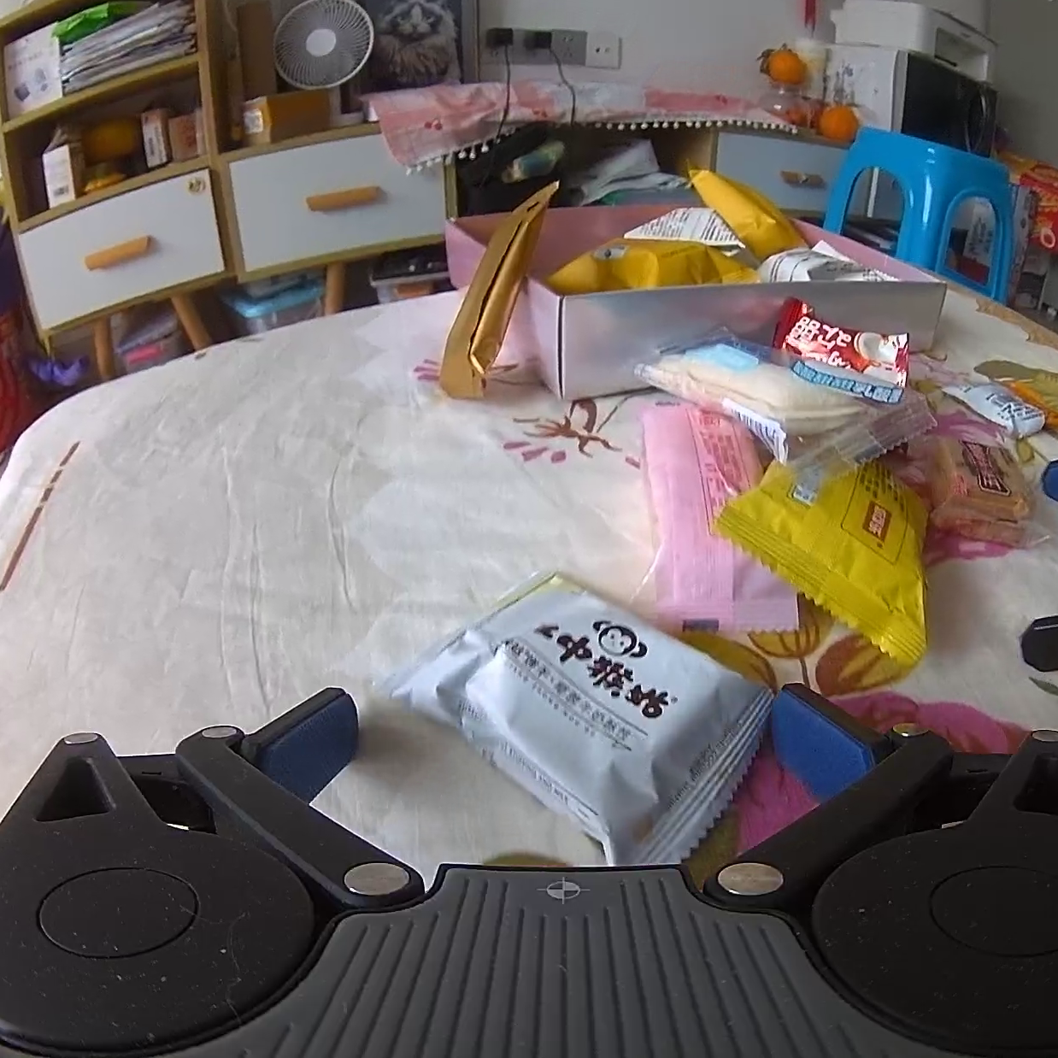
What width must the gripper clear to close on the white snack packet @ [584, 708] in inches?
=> 2
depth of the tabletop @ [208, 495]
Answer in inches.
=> 9
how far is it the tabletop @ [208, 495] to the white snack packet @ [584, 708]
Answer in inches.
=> 7
